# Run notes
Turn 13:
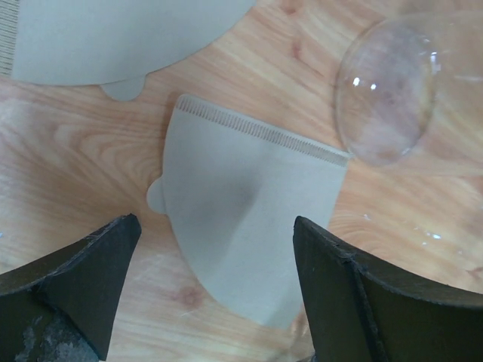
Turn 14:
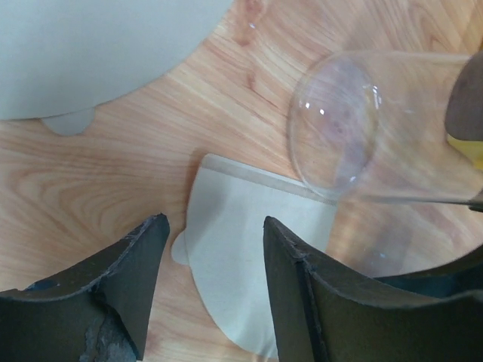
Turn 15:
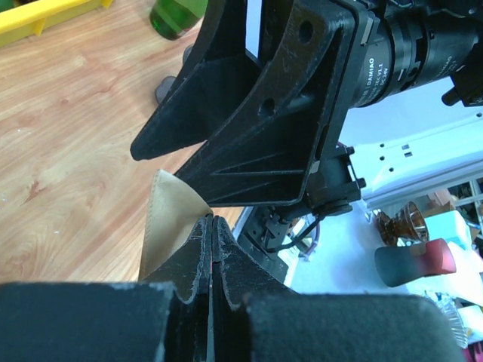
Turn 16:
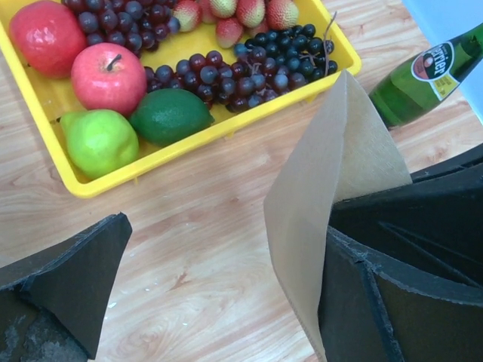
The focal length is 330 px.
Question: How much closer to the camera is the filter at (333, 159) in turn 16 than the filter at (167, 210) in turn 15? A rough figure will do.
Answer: 2 cm.

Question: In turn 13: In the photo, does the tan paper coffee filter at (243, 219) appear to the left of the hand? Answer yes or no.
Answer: No.

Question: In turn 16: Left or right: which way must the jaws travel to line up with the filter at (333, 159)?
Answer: Right.

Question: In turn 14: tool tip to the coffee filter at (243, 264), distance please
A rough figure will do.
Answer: ~5 cm.

